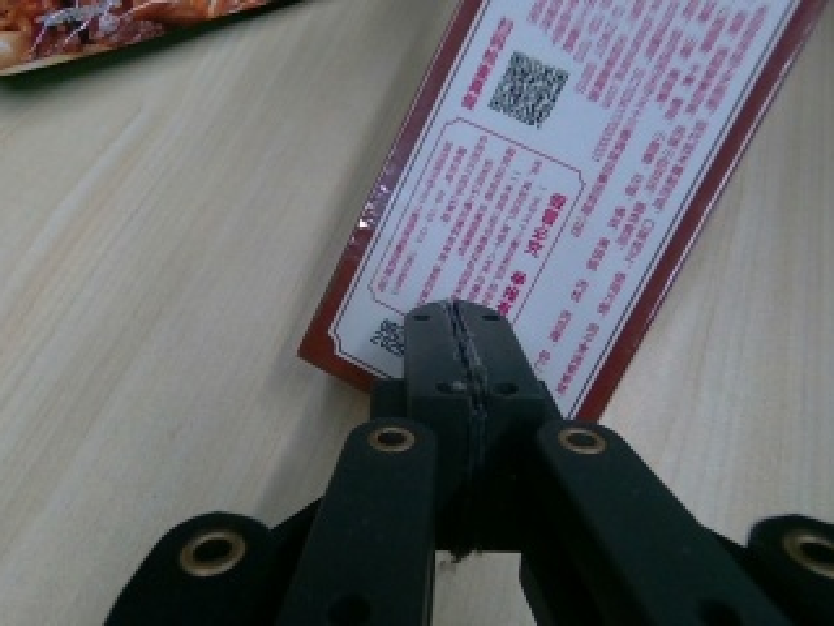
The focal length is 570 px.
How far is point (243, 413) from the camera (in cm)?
12.9
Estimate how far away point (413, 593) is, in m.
0.048
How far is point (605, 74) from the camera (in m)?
0.112
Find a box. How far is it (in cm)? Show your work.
Location: (579, 155)
Opposite edges: (419, 101), (686, 247)
Apparent size = √((686 - 419)² + (247 - 101)²) = 304 px
Physical size ≈ 6.3 cm
Distance from the camera = focal length · physical size / apparent size = 570 · 6.3 / 304 = 11.8 cm
